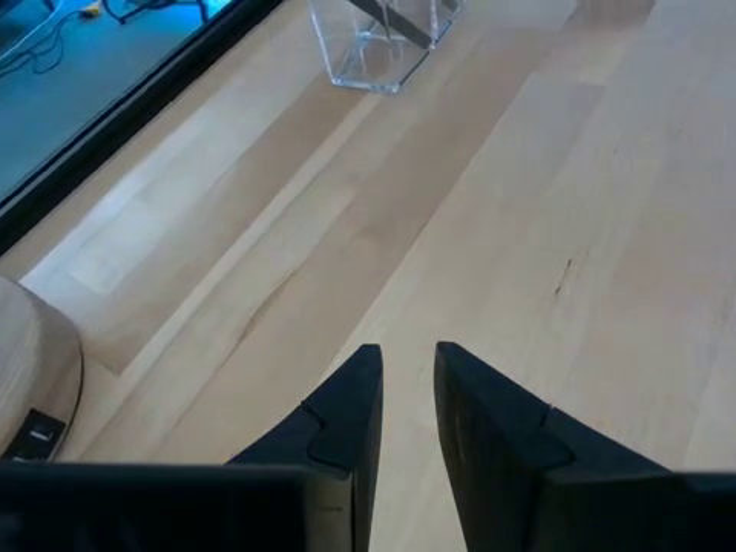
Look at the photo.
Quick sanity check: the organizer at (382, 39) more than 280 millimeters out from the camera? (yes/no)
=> Yes.
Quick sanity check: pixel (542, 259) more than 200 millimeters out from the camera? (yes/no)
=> Yes.
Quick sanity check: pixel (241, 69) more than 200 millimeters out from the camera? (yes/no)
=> Yes.
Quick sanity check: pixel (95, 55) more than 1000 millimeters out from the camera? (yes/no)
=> Yes.
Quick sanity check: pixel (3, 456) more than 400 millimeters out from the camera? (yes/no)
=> No.
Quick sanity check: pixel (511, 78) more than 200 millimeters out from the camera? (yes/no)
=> Yes.
